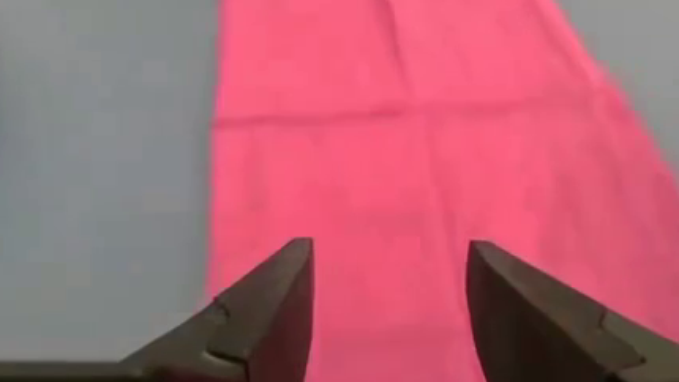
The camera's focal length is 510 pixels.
What's the z-distance of the spot at pixel (x=125, y=300) from the camera? Tell me briefly. Answer: Maybe 22.8 cm.
How much distance separates the camera from the spot at pixel (x=453, y=89)? Answer in a sentence. Answer: I'd say 29.7 cm.
For this image, determine the depth of the spot at pixel (x=509, y=164). Tell me briefly. Answer: Estimated at 26.6 cm.
Which one is deeper in the image, the spot at pixel (x=333, y=202) or the spot at pixel (x=525, y=340)? Answer in a sentence. Answer: The farther one is the spot at pixel (x=333, y=202).
